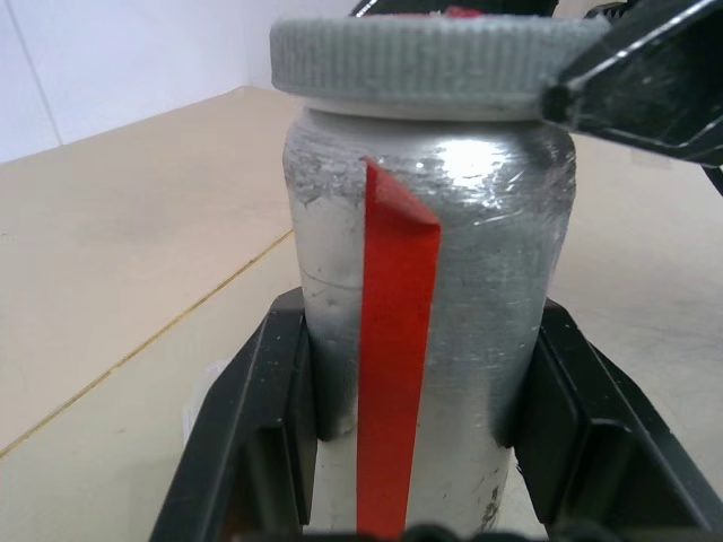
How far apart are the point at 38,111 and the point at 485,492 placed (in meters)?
0.648

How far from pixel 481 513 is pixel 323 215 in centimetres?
6.9

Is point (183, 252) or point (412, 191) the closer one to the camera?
point (412, 191)

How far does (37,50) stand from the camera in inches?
20.15

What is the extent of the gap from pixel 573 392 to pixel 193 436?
5.3 centimetres

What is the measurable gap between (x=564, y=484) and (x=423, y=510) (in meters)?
0.028

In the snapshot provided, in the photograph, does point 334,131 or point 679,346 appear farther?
point 679,346

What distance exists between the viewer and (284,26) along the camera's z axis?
5.7 centimetres

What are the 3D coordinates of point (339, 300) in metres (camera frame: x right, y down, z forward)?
(-0.003, 0.004, 0.065)

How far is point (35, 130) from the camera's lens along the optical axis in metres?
0.530

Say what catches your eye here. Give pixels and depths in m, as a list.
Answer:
- jar (424, 328): 0.061 m

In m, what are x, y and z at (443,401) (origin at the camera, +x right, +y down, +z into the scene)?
(0.012, 0.020, 0.067)

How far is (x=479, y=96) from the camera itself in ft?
0.171

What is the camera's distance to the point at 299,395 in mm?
66

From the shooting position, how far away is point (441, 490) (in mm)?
79

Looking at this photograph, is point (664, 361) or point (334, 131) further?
point (664, 361)

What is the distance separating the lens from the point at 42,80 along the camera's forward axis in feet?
1.715

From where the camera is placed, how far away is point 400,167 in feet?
0.183
